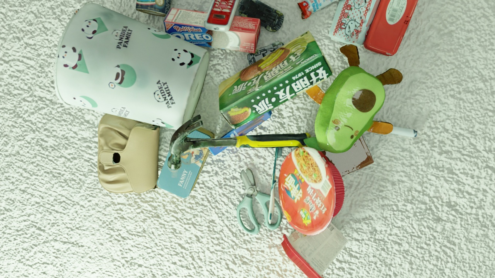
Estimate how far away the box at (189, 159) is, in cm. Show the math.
Endpoints: (201, 127), (172, 193)
True size ≈ 17.5 cm
Size in pixels = √((201 - 172)² + (193 - 127)²) = 72 px
Focal length ≈ 350 px
Depth = focal length · true size / size in pixels = 350 · 17.5 / 72 = 85.1 cm
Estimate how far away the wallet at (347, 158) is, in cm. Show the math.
Endpoints: (332, 162), (367, 147)
True size ≈ 9.0 cm
Size in pixels = √((367 - 332)² + (162 - 147)²) = 38 px
Depth = focal length · true size / size in pixels = 350 · 9.0 / 38 = 82.9 cm
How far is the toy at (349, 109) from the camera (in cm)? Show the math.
Endpoints: (345, 45), (345, 151)
True size ≈ 23.1 cm
Size in pixels = 151 - 45 = 106 px
Depth = focal length · true size / size in pixels = 350 · 23.1 / 106 = 76.3 cm
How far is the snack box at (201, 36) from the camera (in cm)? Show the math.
Endpoints: (163, 22), (259, 35)
True size ≈ 21.4 cm
Size in pixels = √((259 - 163)² + (35 - 22)²) = 97 px
Depth = focal length · true size / size in pixels = 350 · 21.4 / 97 = 77.2 cm
